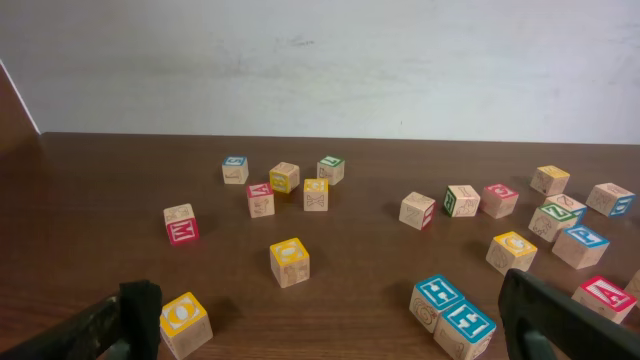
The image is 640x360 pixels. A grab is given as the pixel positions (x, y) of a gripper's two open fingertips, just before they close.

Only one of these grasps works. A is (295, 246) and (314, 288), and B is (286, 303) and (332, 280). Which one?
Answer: A

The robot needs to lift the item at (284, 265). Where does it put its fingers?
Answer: [[264, 278], [313, 261]]

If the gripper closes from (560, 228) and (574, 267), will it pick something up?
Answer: No

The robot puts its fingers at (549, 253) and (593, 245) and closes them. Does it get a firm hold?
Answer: Yes

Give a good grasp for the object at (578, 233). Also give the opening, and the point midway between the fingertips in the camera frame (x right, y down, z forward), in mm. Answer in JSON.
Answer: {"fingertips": [[570, 272], [609, 251]], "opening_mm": 72, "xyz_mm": [285, 84, 339]}

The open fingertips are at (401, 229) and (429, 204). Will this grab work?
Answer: Yes

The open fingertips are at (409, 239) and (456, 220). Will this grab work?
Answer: No

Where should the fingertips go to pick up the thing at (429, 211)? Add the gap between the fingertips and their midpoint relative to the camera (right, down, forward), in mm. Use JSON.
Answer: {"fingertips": [[397, 208], [436, 225]], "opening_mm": 54, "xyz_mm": [119, 44, 404]}

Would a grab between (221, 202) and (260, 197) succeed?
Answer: No

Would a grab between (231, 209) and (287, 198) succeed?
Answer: Yes

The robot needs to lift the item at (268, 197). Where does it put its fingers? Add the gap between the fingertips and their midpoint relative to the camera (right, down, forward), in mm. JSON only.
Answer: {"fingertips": [[241, 208], [281, 203]], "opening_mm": 51, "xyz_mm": [-76, 32, 420]}

